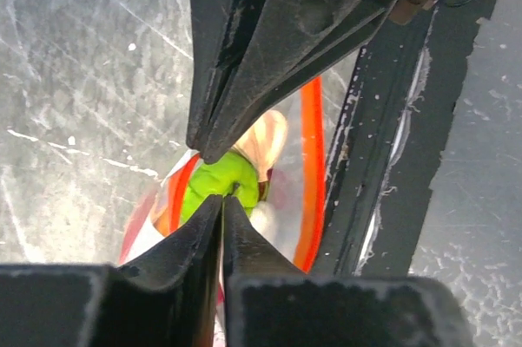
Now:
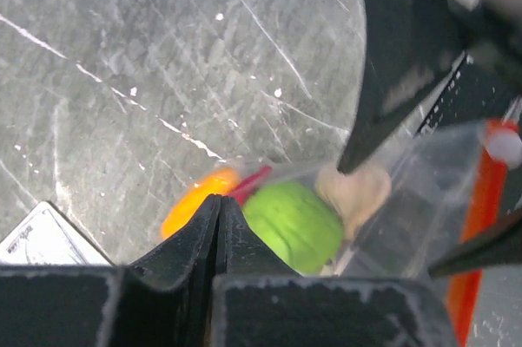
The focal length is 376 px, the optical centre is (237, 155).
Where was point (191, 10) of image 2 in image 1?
[103, 48]
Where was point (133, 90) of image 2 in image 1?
[71, 139]
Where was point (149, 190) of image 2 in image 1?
[115, 228]
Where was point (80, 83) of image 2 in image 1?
[17, 147]
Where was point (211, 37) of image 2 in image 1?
[130, 68]
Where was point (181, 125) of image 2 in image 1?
[127, 159]
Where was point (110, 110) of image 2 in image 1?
[55, 164]
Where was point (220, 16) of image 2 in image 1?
[132, 46]
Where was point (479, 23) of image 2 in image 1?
moved
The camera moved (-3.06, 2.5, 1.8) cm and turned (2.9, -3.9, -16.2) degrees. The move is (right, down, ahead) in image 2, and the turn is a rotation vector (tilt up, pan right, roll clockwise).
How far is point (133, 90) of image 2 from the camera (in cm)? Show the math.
Same point in image 1: (71, 139)
Lens distortion: small
Without the rotation = (71, 139) rotated by (-2.9, 3.9, 16.2) degrees = (109, 117)
Shift in y = 117 − 90 = 27 px
Pixels from centre = 117 − 155 = -38 px
Depth = (focal length × move down − pixels from centre × move ahead) ÷ shift = (376 × 2.5 − (-38) × 1.8) ÷ 27 = (940 − (-68.4)) ÷ 27 = 1008.4 ÷ 27 = 37.3 cm
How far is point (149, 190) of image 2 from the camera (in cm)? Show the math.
Same point in image 1: (115, 228)
Lens distortion: small
Without the rotation = (115, 228) rotated by (-2.9, 3.9, 16.2) degrees = (124, 213)
Shift in x = 124 − 149 = -25 px
Pixels from centre = 124 − 237 = -113 px
Depth = (focal length × move right − pixels from centre × move ahead) ÷ shift = (376 × (-3.06) − (-113) × 1.8) ÷ (-25) = (-1150.56 − (-203.4)) ÷ (-25) = -947.16 ÷ (-25) = 37.9 cm
